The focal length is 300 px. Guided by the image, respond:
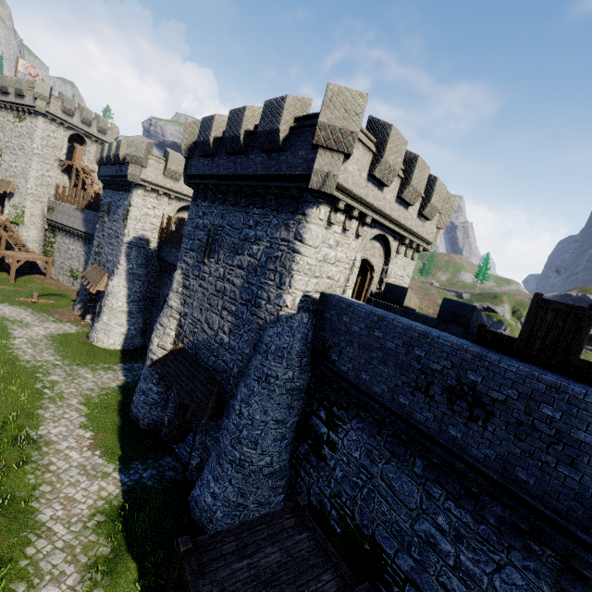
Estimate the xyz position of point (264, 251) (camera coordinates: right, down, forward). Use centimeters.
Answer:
(-132, -186, 1224)

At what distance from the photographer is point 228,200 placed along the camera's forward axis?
1441cm

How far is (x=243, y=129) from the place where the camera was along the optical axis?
1240 centimetres

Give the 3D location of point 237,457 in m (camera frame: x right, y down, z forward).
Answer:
(-2.20, 6.05, 11.09)

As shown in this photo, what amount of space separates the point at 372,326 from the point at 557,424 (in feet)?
16.3

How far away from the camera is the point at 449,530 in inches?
302

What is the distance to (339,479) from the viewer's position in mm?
10688

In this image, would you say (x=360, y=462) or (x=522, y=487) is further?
(x=360, y=462)

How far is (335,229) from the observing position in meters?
11.6

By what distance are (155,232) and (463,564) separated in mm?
27633

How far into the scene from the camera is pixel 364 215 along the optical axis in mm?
12344

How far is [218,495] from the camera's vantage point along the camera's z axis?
448 inches

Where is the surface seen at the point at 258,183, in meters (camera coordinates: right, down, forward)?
(-1.54, -4.63, 12.20)

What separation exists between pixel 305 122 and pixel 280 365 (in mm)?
8826

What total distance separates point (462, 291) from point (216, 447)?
80351 millimetres

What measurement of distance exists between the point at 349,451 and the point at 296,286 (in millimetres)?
6205

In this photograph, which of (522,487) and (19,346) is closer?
(522,487)

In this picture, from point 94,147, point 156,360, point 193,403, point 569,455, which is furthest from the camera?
point 94,147

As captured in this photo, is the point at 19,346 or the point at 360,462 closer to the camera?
the point at 360,462

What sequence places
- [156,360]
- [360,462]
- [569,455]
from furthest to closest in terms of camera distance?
[156,360] > [360,462] > [569,455]

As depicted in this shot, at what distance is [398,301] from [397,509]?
27.0ft

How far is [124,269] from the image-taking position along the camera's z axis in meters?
24.9

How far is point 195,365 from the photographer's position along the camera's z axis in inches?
575
